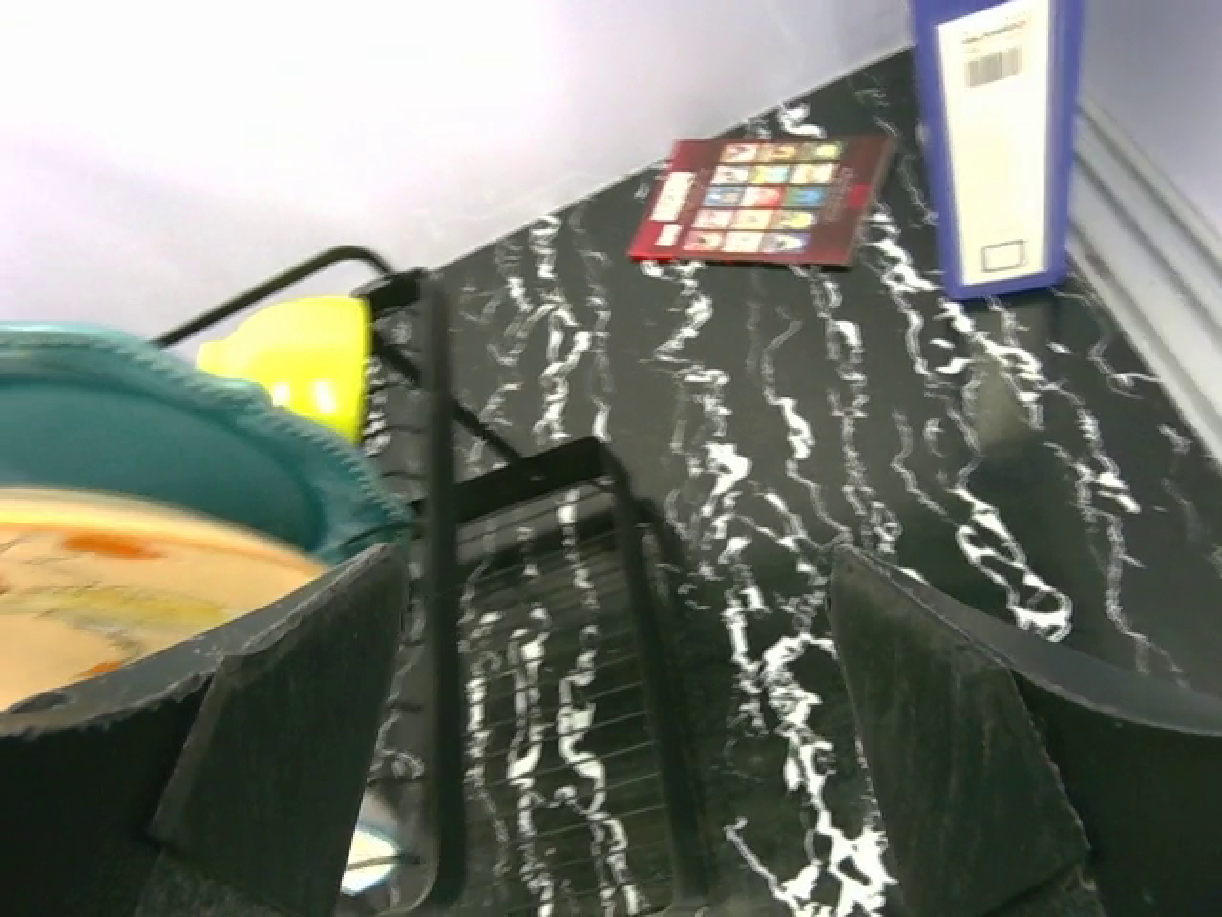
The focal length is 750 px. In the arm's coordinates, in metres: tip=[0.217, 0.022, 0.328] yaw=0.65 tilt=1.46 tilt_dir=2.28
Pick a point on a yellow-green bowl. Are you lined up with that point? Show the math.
Yellow-green bowl: pixel (306, 356)
Spot straight below the gripper: (872, 799)
Gap right in the picture ≈ -0.155 m
Gap up in the picture ≈ 0.139 m
Picture right, in the arm's axes = (cos(yaw), sin(yaw)) = (cos(0.65), sin(0.65)) = (0.796, 0.605)
Picture up, in the arm's axes = (-sin(yaw), cos(yaw)) = (-0.605, 0.796)
Move = gap right × picture right + gap up × picture up = -0.155 × (0.796, 0.605) + 0.139 × (-0.605, 0.796) = (-0.207, 0.017) m
New position = tip + move = (0.217, 0.022) + (-0.207, 0.017) = (0.010, 0.039) m
Distance to move = √((-0.207)² + 0.017²) = 0.208 m
Lined up (within 0.02 m)? 0.208 ≥ 0.02, so no
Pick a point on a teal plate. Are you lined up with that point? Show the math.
Teal plate: pixel (153, 430)
Spot straight below the gripper: (872, 799)
Gap right in the picture ≈ -0.158 m
Gap up in the picture ≈ 0.075 m
Picture right, in the arm's axes = (cos(yaw), sin(yaw)) = (cos(0.65), sin(0.65)) = (0.796, 0.605)
Picture up, in the arm's axes = (-sin(yaw), cos(yaw)) = (-0.605, 0.796)
Move = gap right × picture right + gap up × picture up = -0.158 × (0.796, 0.605) + 0.075 × (-0.605, 0.796) = (-0.171, -0.036) m
New position = tip + move = (0.217, 0.022) + (-0.171, -0.036) = (0.046, -0.014) m
Distance to move = √((-0.171)² + (-0.036)²) = 0.175 m
Lined up (within 0.02 m)? 0.175 ≥ 0.02, so no
